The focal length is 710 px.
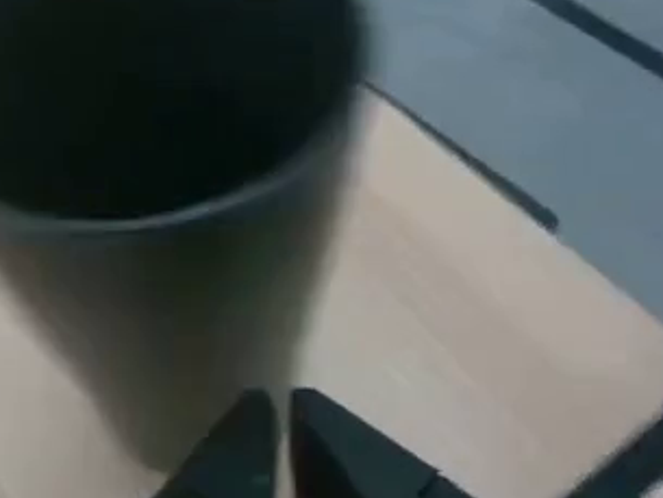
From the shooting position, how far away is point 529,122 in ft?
5.66

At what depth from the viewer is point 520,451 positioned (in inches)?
8.39

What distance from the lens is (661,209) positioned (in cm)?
159.4

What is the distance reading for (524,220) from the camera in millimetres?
263

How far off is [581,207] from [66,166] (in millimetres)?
1537

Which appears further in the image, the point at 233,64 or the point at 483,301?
the point at 483,301

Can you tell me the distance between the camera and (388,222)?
0.846 feet

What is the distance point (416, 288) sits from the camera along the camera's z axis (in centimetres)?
24.3

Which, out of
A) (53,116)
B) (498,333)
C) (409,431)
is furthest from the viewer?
(498,333)

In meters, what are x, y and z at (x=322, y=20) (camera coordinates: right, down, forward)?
(-0.002, -0.042, 0.134)

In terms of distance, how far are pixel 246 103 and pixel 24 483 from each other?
268 mm

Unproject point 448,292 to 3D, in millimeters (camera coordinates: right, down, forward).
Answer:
(37, 15, 243)

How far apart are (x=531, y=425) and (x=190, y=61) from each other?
0.14 meters

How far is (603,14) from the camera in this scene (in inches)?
77.63

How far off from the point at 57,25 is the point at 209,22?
3.1 cm

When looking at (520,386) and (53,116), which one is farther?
(520,386)

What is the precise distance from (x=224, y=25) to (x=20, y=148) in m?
0.05

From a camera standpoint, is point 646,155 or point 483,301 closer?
point 483,301

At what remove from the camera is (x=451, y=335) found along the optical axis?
0.23 m

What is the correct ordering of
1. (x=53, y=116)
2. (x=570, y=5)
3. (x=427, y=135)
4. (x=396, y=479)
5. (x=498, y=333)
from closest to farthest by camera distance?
(x=396, y=479), (x=53, y=116), (x=498, y=333), (x=427, y=135), (x=570, y=5)

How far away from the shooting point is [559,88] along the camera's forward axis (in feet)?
5.90

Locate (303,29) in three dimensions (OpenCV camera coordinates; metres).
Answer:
(-0.006, -0.042, 0.140)

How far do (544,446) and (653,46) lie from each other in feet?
6.28
